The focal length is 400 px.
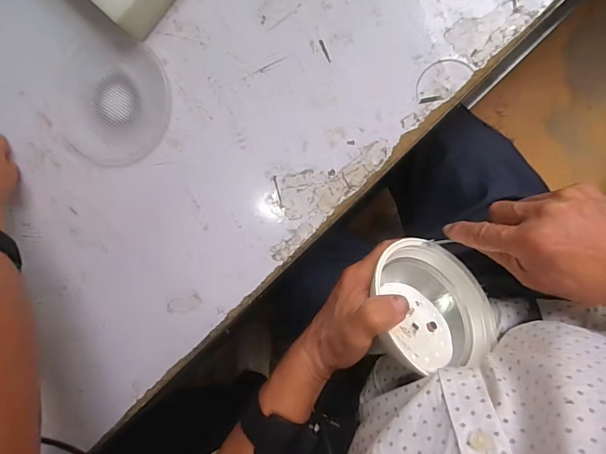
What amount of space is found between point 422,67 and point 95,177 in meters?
0.312

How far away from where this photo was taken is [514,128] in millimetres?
1065

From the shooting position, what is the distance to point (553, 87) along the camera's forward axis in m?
1.021

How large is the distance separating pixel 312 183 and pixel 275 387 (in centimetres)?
17.2

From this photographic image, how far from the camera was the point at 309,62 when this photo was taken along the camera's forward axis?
34.6 centimetres

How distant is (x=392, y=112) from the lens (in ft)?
1.101

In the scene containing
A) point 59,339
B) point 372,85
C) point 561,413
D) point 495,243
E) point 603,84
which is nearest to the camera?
point 561,413

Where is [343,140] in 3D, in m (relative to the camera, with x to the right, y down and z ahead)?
(0.034, -0.073, 0.342)

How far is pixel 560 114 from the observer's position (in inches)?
40.82

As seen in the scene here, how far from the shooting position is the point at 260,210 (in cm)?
35.8

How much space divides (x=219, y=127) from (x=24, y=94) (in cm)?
21.5

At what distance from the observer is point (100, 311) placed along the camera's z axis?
39.3 centimetres

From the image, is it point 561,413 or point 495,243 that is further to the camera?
point 495,243

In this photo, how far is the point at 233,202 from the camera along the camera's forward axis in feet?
1.187

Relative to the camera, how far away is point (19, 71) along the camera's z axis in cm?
40.7

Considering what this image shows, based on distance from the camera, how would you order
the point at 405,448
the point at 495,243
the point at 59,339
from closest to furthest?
the point at 405,448
the point at 495,243
the point at 59,339

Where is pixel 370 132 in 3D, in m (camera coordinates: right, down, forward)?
(0.056, -0.080, 0.339)

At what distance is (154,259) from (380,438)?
247 mm

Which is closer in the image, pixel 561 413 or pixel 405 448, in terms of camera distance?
pixel 561 413

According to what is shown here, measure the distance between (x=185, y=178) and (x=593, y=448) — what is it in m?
0.333

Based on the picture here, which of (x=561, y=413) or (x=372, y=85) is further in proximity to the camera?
(x=372, y=85)

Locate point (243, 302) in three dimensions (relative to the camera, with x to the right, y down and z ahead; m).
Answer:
(-0.053, 0.068, 0.364)

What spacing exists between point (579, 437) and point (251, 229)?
0.865 ft
